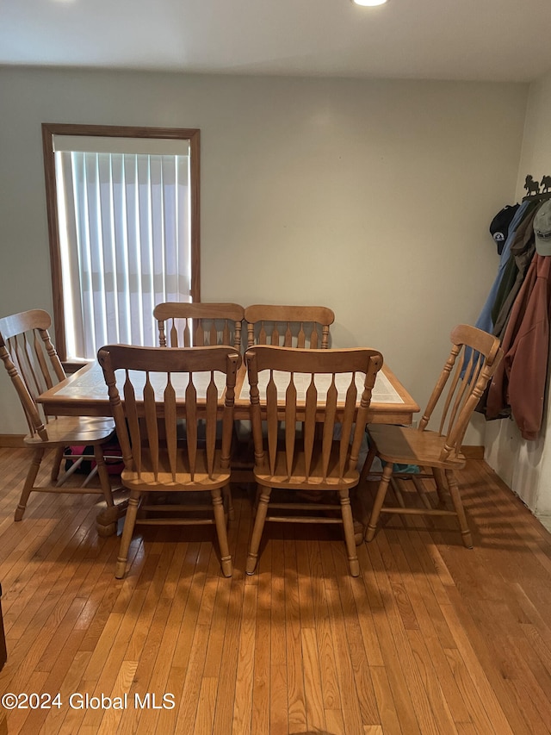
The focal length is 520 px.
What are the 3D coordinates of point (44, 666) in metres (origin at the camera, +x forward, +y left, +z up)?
(1.68, 0.75, -0.97)

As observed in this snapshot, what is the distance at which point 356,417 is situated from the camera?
2025mm

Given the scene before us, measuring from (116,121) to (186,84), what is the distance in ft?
1.47

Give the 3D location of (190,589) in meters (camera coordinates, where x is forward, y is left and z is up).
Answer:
(2.07, 0.34, -0.89)

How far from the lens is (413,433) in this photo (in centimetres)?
260

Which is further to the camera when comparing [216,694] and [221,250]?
[221,250]

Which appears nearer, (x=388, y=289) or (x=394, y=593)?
(x=394, y=593)

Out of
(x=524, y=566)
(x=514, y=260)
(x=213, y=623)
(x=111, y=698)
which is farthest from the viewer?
(x=514, y=260)

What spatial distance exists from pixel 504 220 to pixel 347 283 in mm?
937

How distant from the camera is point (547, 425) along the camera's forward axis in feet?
8.60

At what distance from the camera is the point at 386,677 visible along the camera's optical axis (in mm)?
1681

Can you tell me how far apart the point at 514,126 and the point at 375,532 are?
7.77 ft

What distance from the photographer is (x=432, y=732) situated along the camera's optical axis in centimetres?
149

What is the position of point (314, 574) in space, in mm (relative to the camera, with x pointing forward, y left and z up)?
(2182, -166, -875)

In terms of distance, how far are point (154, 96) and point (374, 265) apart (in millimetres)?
1580

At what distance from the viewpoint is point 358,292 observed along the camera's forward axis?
3.14 meters

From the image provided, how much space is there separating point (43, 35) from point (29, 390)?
5.48ft

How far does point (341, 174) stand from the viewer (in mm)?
2986

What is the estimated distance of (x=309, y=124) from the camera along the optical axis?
2.92 meters

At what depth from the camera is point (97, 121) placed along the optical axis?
2912 millimetres

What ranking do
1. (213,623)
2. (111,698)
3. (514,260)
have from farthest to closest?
(514,260) > (213,623) > (111,698)

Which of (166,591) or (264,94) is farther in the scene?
(264,94)

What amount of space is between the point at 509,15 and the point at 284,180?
1321mm
